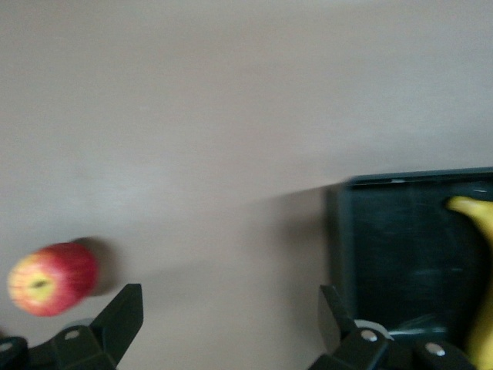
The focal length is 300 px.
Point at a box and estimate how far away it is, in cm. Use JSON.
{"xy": [343, 231], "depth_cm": 34.5}
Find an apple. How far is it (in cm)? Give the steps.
Location: (52, 280)
Endpoints: (39, 249), (68, 308)
Size in the image = sqrt((68 - 39)^2 + (308 - 249)^2) = 66 px
True size: about 6.6 cm
Depth = focal length * true size / size in the image = 300 * 6.6 / 66 = 30.0 cm
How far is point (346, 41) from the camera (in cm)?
34.1
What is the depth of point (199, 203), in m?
0.35
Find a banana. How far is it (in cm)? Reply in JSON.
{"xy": [474, 220], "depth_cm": 32.6}
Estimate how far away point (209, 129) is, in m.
0.34
